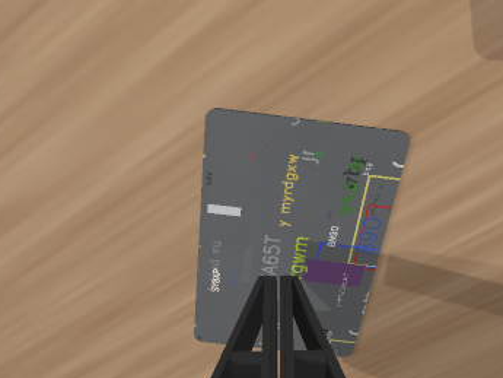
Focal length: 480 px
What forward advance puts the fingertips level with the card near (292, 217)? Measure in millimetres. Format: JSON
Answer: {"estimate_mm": 20}
